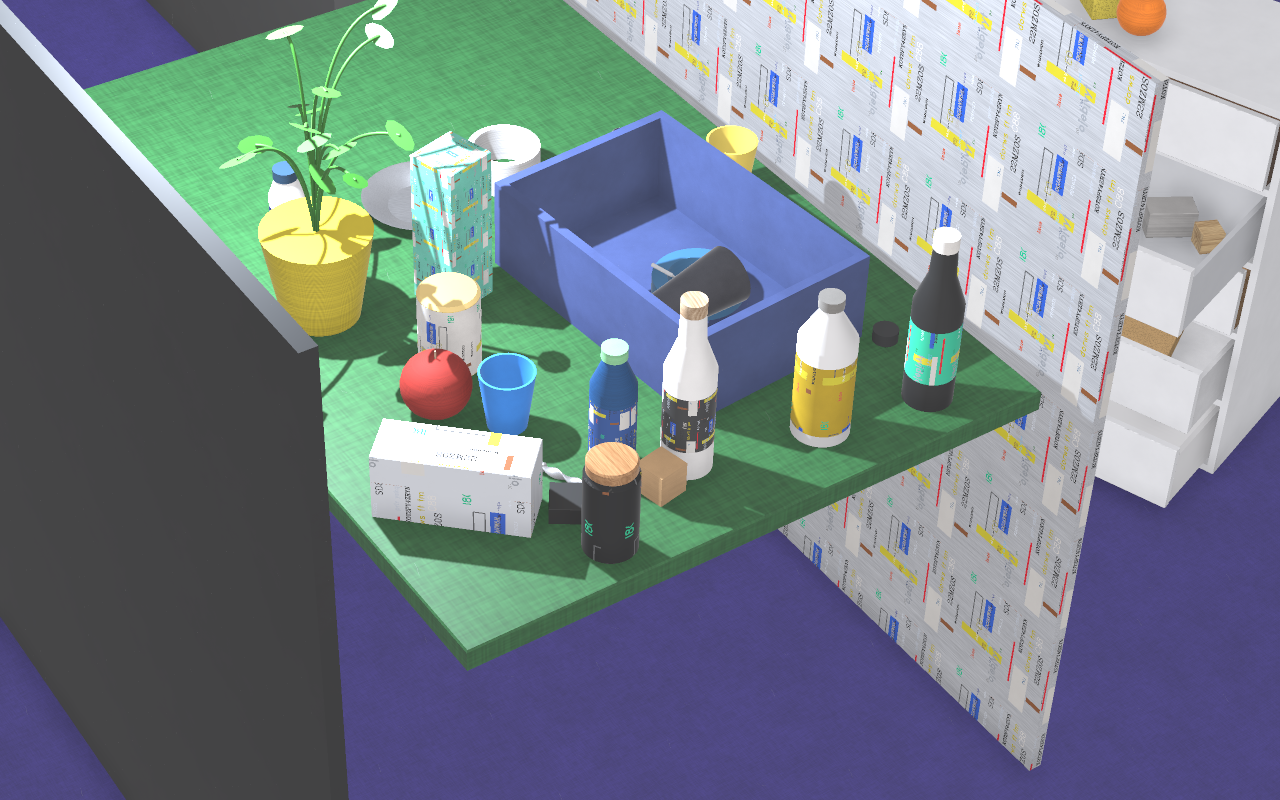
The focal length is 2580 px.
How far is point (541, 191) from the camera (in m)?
3.137
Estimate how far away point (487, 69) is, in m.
3.502
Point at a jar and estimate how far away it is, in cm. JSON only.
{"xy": [611, 503], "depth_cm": 270.2}
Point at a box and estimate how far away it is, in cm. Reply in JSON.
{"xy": [456, 477], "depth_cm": 275.5}
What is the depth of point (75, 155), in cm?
261.3
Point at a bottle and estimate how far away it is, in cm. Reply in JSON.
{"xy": [825, 374], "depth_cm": 285.3}
